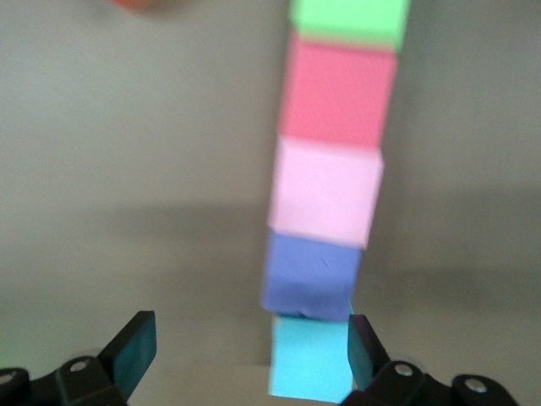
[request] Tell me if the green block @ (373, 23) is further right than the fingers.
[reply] yep
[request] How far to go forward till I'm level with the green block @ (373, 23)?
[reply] 1.2 cm
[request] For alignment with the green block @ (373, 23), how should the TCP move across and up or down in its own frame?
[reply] 6.0 cm to the right; 15.3 cm up
